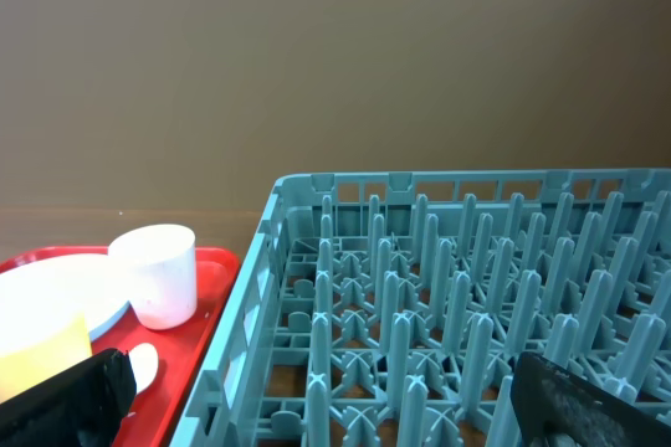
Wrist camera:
[request] To blur out the cup for privacy, which half of the image can stay sharp, right or left?
[reply] right
[request] Would the red tray at (180,343) mostly fit inside a crop of the image's left half?
[reply] yes
[request] Is the pixel column number of the cup lower than that of the image's centre column?
[reply] yes
